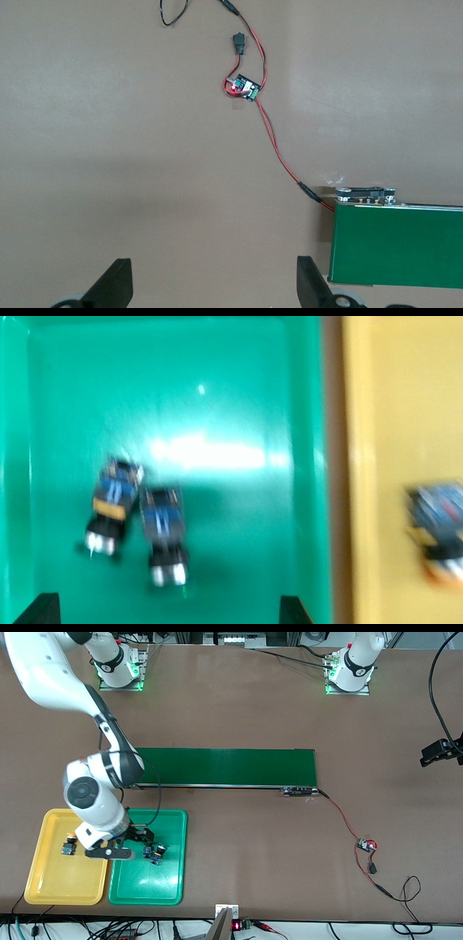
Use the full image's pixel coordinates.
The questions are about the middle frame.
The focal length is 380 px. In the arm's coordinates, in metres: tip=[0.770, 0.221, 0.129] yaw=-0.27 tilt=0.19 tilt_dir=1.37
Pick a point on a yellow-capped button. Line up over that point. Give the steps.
Yellow-capped button: at (442, 543)
Spot straight below the gripper: (183, 562)
Offset right in the picture ~ 0.194 m
Offset up in the picture ~ 0.010 m
Picture right, in the arm's axes = (cos(yaw), sin(yaw)) = (cos(-0.27), sin(-0.27)) = (0.964, -0.267)
Picture up, in the arm's axes = (-sin(yaw), cos(yaw)) = (0.267, 0.964)
Move = offset right * picture right + offset up * picture up = 0.194 * (0.964, -0.267) + 0.010 * (0.267, 0.964) = (0.190, -0.042) m
Target = tip + move = (0.770, 0.221) + (0.190, -0.042) = (0.960, 0.179) m
Distance to move = sqrt(0.190**2 + (-0.042)**2) = 0.195 m
Lined up to begin with (within 0.02 m)? 0.195 >= 0.02, so no
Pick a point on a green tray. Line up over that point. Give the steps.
Green tray: at (60, 380)
Spot straight below the gripper: (183, 562)
Offset right in the picture ~ -0.101 m
Offset up in the picture ~ 0.143 m
Picture right, in the arm's axes = (cos(yaw), sin(yaw)) = (cos(-0.27), sin(-0.27)) = (0.964, -0.267)
Picture up, in the arm's axes = (-sin(yaw), cos(yaw)) = (0.267, 0.964)
Move = offset right * picture right + offset up * picture up = -0.101 * (0.964, -0.267) + 0.143 * (0.267, 0.964) = (-0.059, 0.165) m
Target = tip + move = (0.770, 0.221) + (-0.059, 0.165) = (0.711, 0.386) m
Distance to move = sqrt((-0.059)**2 + 0.165**2) = 0.175 m
Lined up to begin with (within 0.02 m)? 0.175 >= 0.02, so no
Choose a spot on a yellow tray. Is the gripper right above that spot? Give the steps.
Yellow tray: at (427, 380)
Spot straight below the gripper: (183, 562)
Offset right in the picture ~ 0.198 m
Offset up in the picture ~ 0.139 m
Picture right, in the arm's axes = (cos(yaw), sin(yaw)) = (cos(-0.27), sin(-0.27)) = (0.964, -0.267)
Picture up, in the arm's axes = (-sin(yaw), cos(yaw)) = (0.267, 0.964)
Move = offset right * picture right + offset up * picture up = 0.198 * (0.964, -0.267) + 0.139 * (0.267, 0.964) = (0.228, 0.081) m
Target = tip + move = (0.770, 0.221) + (0.228, 0.081) = (0.998, 0.302) m
Distance to move = sqrt(0.228**2 + 0.081**2) = 0.242 m
Lined up (within 0.02 m)? 0.242 >= 0.02, so no
